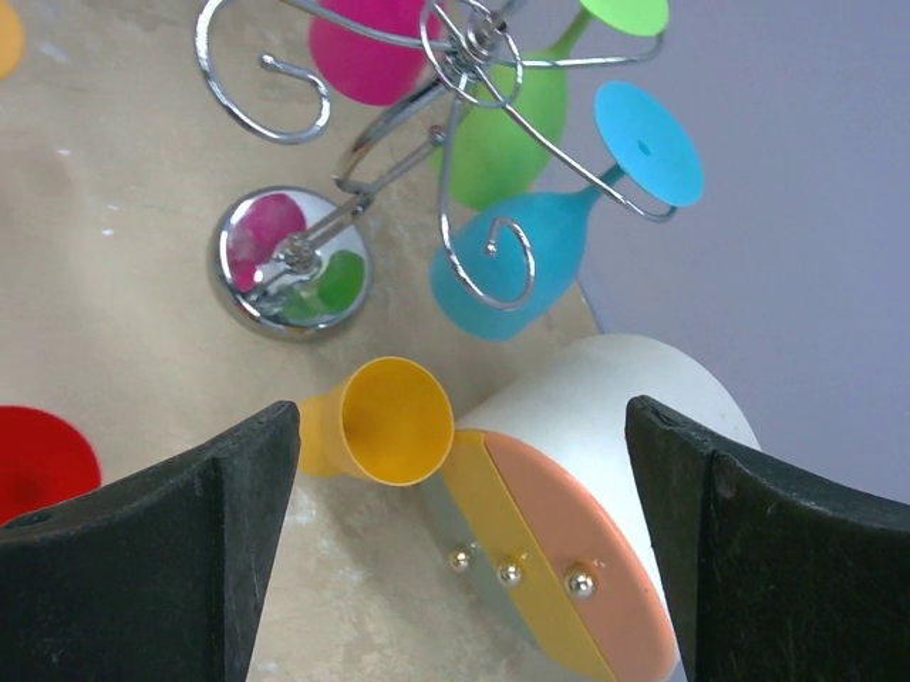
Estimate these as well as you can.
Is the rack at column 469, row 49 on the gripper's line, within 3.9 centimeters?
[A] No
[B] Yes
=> B
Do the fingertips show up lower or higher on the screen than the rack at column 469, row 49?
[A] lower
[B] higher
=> A
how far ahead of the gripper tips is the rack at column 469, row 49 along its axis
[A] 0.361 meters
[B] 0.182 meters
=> B
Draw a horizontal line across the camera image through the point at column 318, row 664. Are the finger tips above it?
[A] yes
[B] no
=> A
